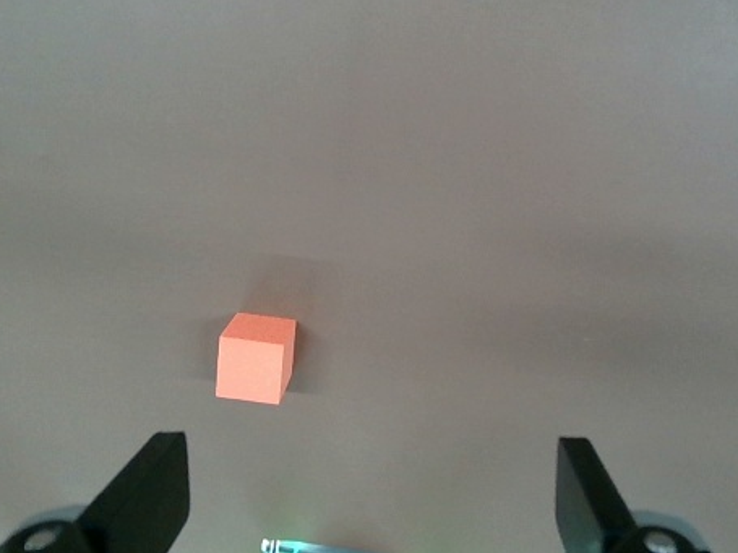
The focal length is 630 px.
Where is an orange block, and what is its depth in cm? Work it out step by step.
Location: (255, 351)
Edges: (250, 399), (260, 315)
Span in the image = √((260 - 250)² + (399 - 315)²) = 85 px
True span ≈ 8.1 cm
Depth = focal length × true span / span in the image = 630 × 8.1 / 85 = 60.0 cm
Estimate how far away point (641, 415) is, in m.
0.663
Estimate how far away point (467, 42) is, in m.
0.566
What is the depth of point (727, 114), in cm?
58.3
